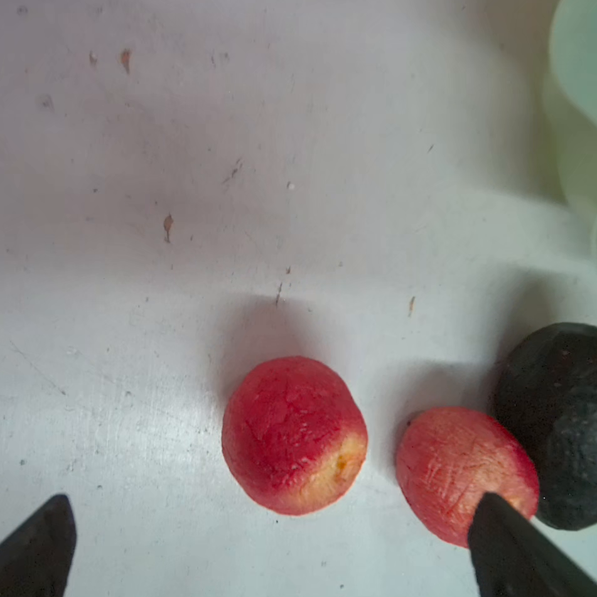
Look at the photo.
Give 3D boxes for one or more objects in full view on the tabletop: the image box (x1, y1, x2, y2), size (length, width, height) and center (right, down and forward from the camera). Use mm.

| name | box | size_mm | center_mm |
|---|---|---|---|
| red apple | [222, 357, 368, 515] | [49, 46, 55] | [-7, 44, 172] |

